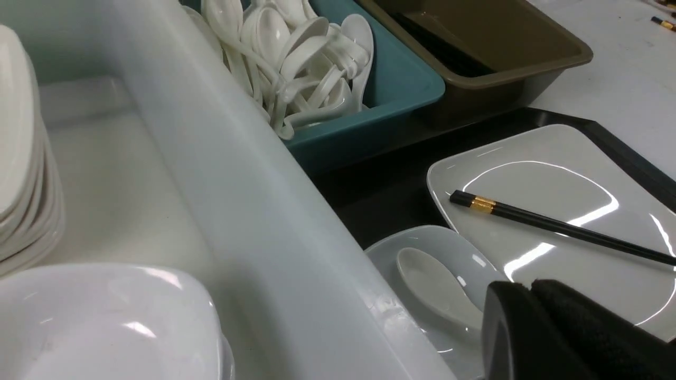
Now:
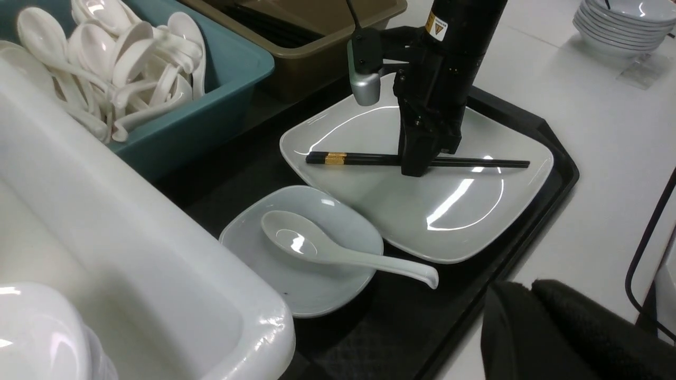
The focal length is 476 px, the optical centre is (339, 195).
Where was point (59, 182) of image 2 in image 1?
[224, 169]
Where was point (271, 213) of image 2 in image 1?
[408, 250]
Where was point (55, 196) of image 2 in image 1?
[212, 179]
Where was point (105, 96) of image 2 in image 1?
[271, 86]
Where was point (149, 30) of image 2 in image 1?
[326, 27]
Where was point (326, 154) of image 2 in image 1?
[473, 197]
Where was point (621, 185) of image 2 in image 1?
out of view
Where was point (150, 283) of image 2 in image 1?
[293, 304]
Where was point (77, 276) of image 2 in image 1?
[204, 261]
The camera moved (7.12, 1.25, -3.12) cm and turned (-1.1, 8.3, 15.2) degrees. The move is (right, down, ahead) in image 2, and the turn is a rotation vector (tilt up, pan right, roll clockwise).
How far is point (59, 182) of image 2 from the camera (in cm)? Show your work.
Same point in image 1: (224, 169)
Lens distortion: small
Without the rotation = (224, 169) rotated by (1.1, -8.3, -15.2) degrees = (144, 200)
Shift in x = 144 - 59 = 85 px
Pixels from centre = 144 - 339 = -195 px
Depth = (focal length * move right - pixels from centre * move ahead) / shift = (476 * 7.12 - (-195) * (-3.12)) / 85 = (3389.12 - 608.4) / 85 = 2780.72 / 85 = 32.7 cm
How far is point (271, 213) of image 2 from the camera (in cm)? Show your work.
Same point in image 1: (408, 250)
Lens distortion: small
Without the rotation = (408, 250) rotated by (1.1, -8.3, -15.2) degrees = (350, 230)
Shift in x = 350 - 271 = 79 px
Pixels from centre = 350 - 339 = 11 px
Depth = (focal length * move right - pixels from centre * move ahead) / shift = (476 * 7.12 - 11 * (-3.12)) / 79 = (3389.12 - (-34.32)) / 79 = 3423.44 / 79 = 43.3 cm
